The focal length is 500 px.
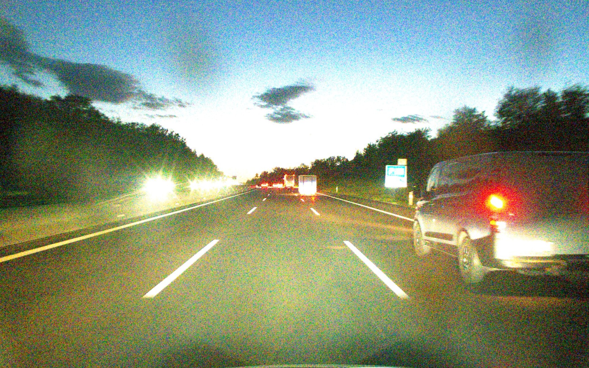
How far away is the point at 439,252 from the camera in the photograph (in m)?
9.53

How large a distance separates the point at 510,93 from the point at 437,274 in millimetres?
43581

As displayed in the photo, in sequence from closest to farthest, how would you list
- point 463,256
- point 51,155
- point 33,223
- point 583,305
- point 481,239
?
1. point 583,305
2. point 481,239
3. point 463,256
4. point 33,223
5. point 51,155

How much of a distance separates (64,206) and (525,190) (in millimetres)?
13587

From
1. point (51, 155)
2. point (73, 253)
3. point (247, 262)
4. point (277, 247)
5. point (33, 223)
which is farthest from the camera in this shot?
point (51, 155)

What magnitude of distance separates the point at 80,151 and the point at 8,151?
67.3 feet

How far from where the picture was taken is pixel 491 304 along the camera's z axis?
6.44 meters

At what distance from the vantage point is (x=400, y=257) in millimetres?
10366

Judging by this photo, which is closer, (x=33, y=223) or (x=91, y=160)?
(x=33, y=223)

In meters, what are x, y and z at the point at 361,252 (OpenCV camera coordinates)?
(1.40, 1.53, 11.06)

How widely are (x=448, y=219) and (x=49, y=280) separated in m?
6.80

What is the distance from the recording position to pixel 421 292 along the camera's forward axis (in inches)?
280

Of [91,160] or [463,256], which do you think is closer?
[463,256]

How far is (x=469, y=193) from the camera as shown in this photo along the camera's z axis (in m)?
8.03

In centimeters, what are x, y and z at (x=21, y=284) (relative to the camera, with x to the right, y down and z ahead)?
(-408, 145, 725)

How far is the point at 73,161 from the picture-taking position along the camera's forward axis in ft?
229

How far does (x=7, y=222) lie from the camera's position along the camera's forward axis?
12111 millimetres

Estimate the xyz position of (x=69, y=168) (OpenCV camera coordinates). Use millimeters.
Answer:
(-31127, -1571, 66992)

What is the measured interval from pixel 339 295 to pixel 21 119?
55.5 metres

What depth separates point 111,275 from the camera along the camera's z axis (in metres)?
8.17

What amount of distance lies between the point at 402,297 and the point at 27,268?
6371mm

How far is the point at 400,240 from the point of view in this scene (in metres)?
13.3

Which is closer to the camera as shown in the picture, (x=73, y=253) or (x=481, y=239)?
(x=481, y=239)
